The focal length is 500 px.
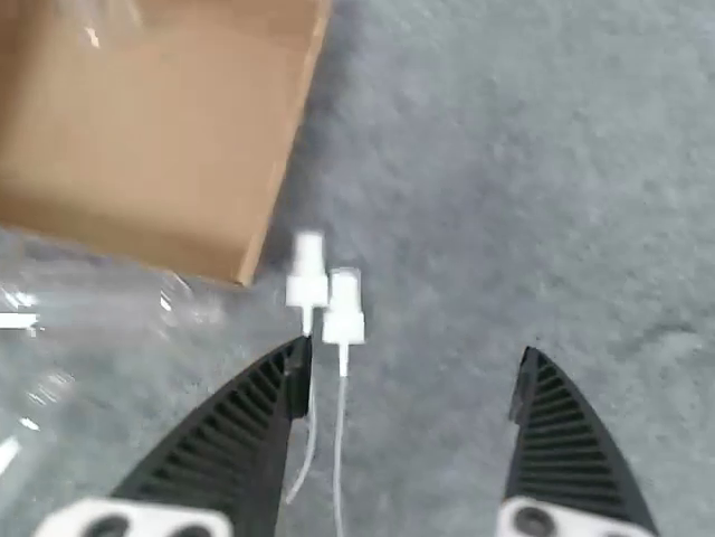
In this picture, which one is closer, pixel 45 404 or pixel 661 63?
pixel 45 404

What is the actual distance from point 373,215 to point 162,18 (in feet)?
0.538

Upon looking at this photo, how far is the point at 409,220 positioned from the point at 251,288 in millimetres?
101

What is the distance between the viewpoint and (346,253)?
0.295m

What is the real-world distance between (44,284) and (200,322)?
80mm

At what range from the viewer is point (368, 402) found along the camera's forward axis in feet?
0.952

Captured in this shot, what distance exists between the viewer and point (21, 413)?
0.252 metres

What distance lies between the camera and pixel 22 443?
0.251 m

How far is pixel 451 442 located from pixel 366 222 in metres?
0.140

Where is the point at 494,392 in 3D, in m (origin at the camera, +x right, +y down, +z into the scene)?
(0.077, 0.075, 0.307)

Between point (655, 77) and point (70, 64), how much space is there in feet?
1.222

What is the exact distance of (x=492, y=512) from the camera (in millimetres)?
304

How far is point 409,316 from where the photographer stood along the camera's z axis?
0.299 metres

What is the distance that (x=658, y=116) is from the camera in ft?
1.144

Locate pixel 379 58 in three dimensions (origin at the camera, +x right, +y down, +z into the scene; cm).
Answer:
(0.8, -13.4, 32.2)

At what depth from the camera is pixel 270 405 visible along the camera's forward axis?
105 mm

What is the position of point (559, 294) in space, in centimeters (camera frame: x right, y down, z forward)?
(12.2, 1.6, 32.0)

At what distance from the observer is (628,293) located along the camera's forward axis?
330 mm

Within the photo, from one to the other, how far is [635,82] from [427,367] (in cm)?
24.5
